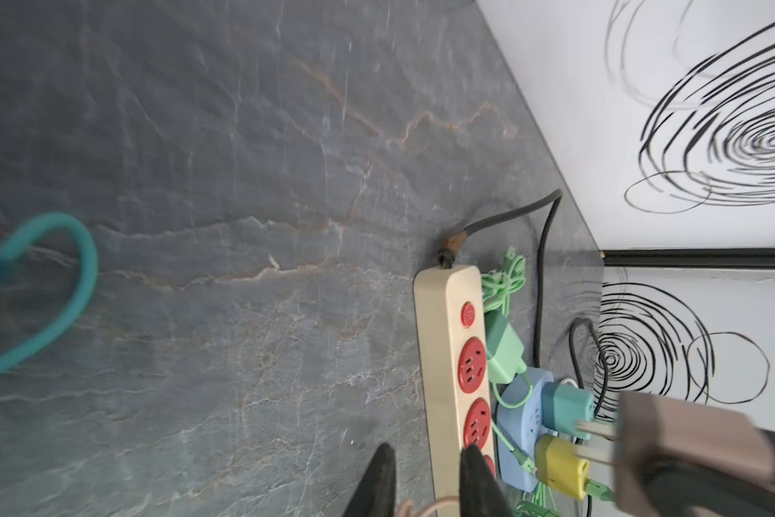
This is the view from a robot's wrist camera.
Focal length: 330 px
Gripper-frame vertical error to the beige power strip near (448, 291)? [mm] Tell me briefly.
Move 26 millimetres down.

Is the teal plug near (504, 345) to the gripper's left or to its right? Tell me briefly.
Pretty sure it's right.

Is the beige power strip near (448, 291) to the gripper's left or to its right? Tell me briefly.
Pretty sure it's right.

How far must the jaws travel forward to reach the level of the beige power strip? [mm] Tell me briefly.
Still 127 millimetres.

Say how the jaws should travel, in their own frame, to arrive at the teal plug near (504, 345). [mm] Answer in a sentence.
The gripper should go 64 millimetres right, 97 millimetres down and 162 millimetres forward.

